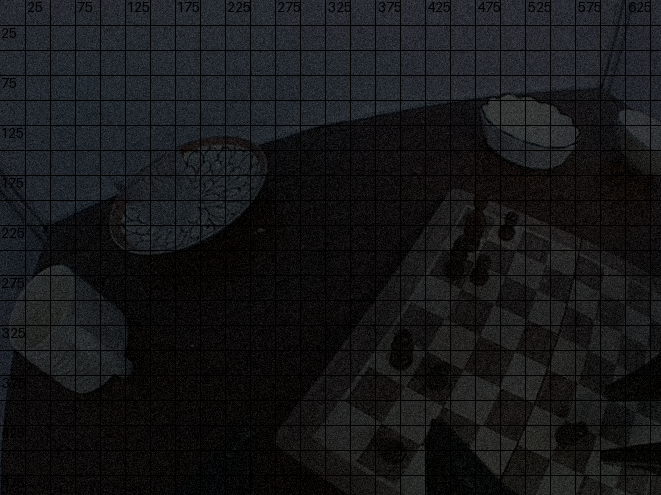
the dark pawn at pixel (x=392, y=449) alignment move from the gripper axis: right by 0.031 m, down by 0.101 m
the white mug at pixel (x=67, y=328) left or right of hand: left
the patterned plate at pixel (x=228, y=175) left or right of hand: left
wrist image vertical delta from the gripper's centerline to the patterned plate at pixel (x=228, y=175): up by 0.009 m
